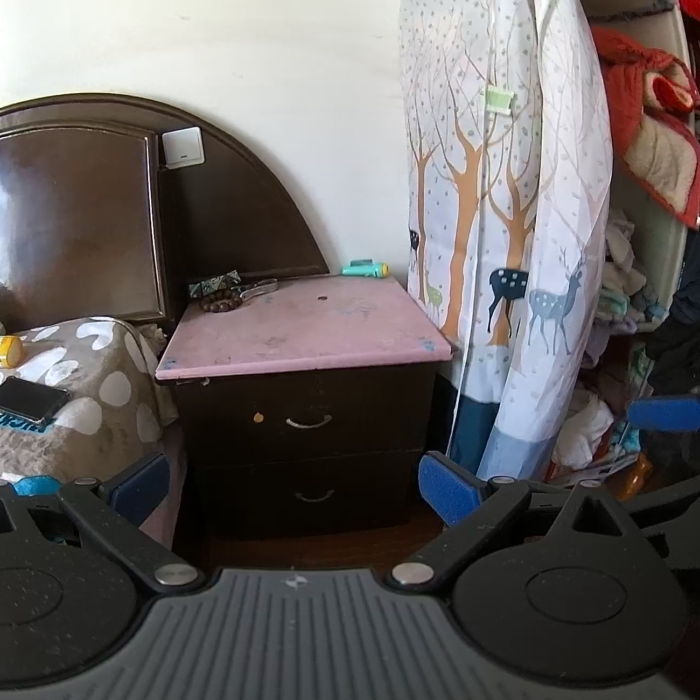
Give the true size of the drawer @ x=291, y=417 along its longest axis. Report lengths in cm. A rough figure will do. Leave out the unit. 43
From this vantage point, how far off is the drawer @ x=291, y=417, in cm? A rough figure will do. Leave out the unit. 68
